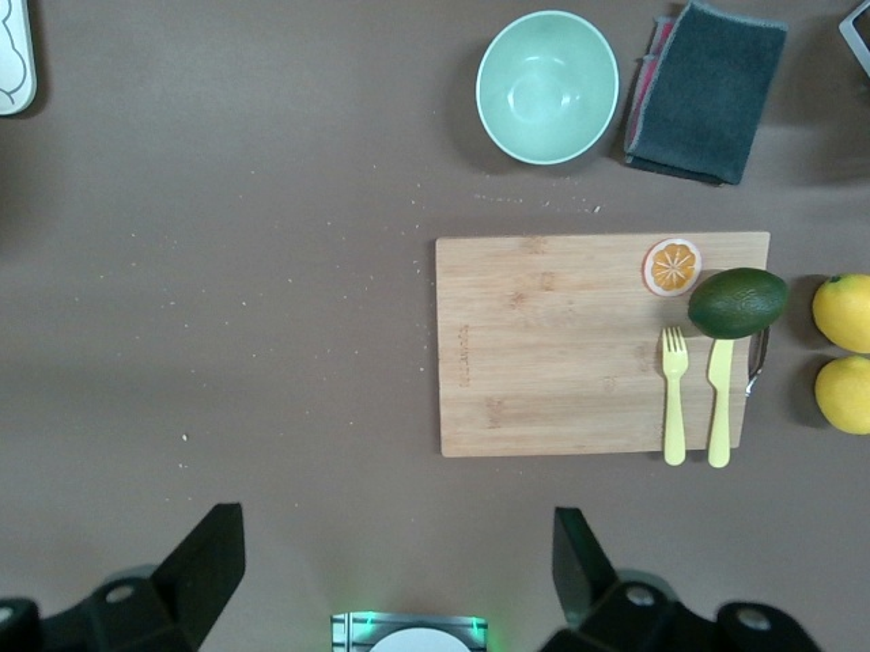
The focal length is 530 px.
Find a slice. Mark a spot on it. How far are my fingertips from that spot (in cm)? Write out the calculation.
Where the fingertips would meet: pixel (403, 519), depth ≈ 16.4 cm
Slice: pixel (672, 264), depth ≈ 51.4 cm
Forward = object depth - fingertip depth = 51.4 - 16.4 = 35.0 cm
Right of the fingertips ≈ 24.0 cm
Down from the fingertips ≈ -12.3 cm
Straight-line distance = sqrt(forward^2 + right^2 + down^2) = sqrt(35.0^2 + 24.0^2 + (-12.3)^2) = 44.2 cm
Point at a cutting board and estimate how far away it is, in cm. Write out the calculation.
Pixel: (551, 319)
Opposite edges: (602, 236), (607, 452)
Size in pixels = sqrt((607 - 602)^2 + (452 - 236)^2) = 216 px
Actual size ≈ 23.5 cm
Depth = focal length * actual size / size in pixels = 530 * 23.5 / 216 = 57.7 cm
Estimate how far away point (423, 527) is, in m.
0.619
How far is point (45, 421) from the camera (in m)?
0.579
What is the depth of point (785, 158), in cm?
50.6
